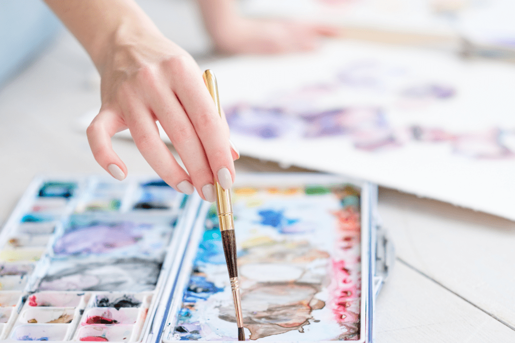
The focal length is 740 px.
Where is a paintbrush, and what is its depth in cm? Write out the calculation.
Position in the image: (227, 219)
Edge pixels: (208, 71), (241, 339)
Apparent size = sqrt((241 - 208)^2 + (339 - 71)^2) = 270 px
True size: about 16.5 cm
Distance from the camera = focal length * true size / apparent size = 740 * 16.5 / 270 = 45.2 cm
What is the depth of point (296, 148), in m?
0.643
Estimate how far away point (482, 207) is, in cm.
54.7
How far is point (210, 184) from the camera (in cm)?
46.5
